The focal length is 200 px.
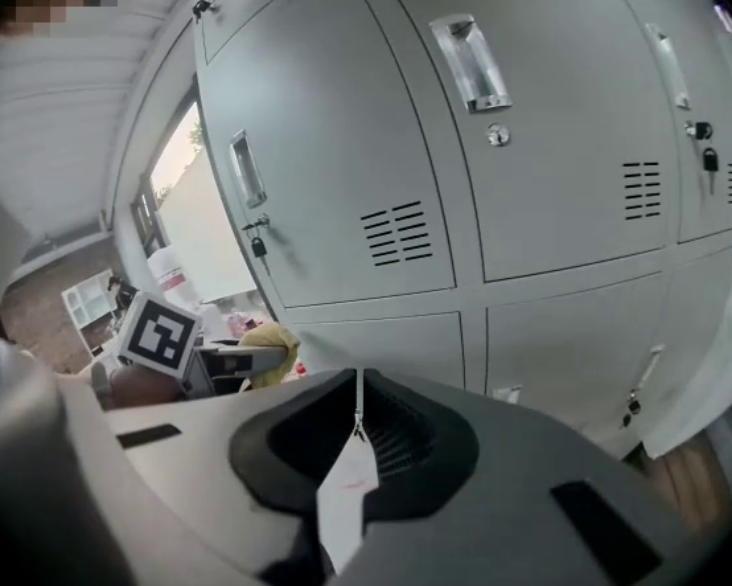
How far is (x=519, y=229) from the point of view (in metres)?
0.162

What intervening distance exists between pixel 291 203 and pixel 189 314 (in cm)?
17.1

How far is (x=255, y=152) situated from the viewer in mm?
207

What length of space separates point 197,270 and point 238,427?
2.507m

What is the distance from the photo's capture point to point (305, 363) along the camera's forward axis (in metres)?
0.374

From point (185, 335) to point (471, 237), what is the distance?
0.974 feet

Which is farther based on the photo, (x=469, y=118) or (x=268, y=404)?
(x=469, y=118)

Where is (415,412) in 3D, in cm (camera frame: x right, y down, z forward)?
(1.9, 4.5, 7.0)

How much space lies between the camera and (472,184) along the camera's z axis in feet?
0.519

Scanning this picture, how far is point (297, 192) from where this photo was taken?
21.7 centimetres

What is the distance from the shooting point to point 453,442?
0.170 feet

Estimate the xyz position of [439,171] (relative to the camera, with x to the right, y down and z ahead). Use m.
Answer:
(0.070, -0.113, 0.162)

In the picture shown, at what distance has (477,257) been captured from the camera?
0.189 metres

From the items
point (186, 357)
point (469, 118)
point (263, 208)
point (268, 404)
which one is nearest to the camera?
point (268, 404)

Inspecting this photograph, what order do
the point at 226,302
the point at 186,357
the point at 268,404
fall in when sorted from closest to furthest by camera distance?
1. the point at 268,404
2. the point at 186,357
3. the point at 226,302

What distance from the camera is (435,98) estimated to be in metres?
0.129

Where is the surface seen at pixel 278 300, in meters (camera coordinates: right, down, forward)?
(-0.146, 0.015, 0.317)

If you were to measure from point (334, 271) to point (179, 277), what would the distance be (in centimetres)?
138.6

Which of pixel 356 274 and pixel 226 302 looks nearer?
pixel 356 274

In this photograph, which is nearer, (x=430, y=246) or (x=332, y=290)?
(x=430, y=246)

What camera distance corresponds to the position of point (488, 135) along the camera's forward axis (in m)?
0.132

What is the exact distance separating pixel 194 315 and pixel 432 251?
9.95 inches

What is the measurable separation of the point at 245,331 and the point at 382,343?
4.746 ft
